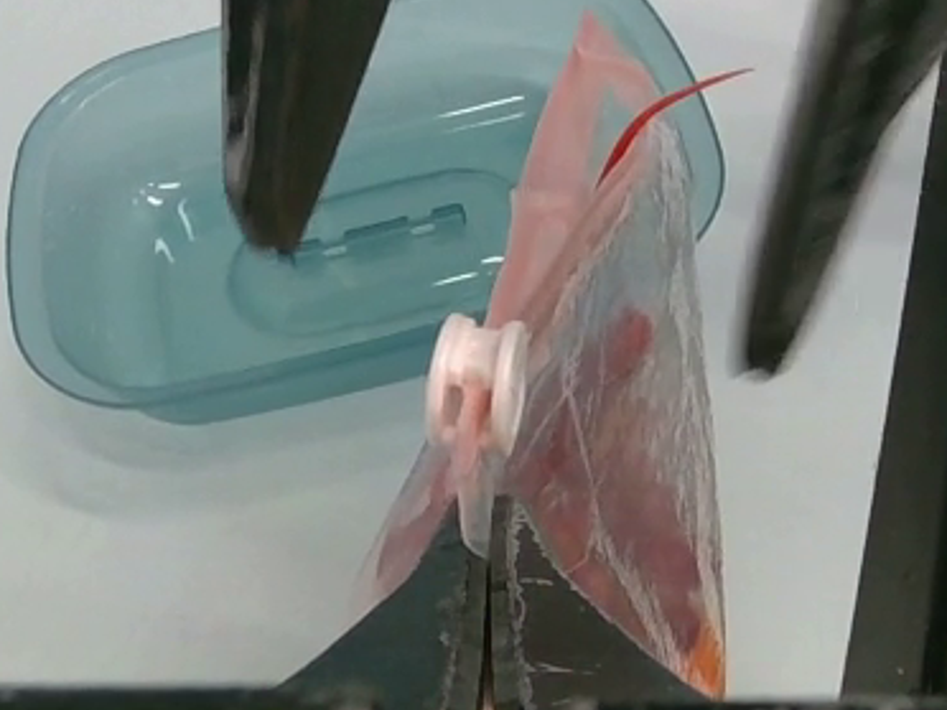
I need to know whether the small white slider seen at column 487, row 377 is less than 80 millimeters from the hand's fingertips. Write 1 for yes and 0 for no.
1

